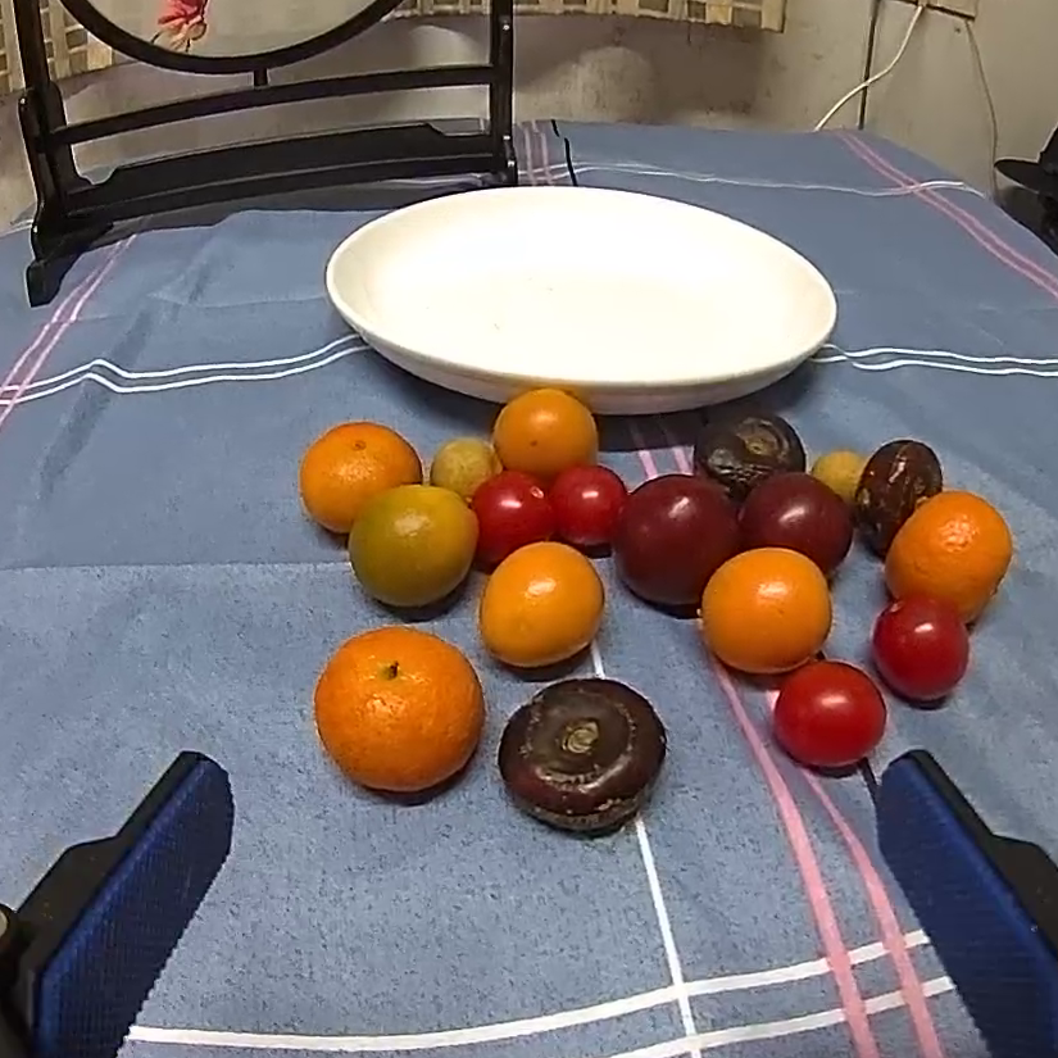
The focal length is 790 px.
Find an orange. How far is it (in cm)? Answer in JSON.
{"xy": [396, 695], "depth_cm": 18.6}
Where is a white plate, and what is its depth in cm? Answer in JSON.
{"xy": [639, 302], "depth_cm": 41.0}
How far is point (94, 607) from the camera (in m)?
0.243
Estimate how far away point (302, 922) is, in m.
0.170
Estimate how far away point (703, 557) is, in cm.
23.7
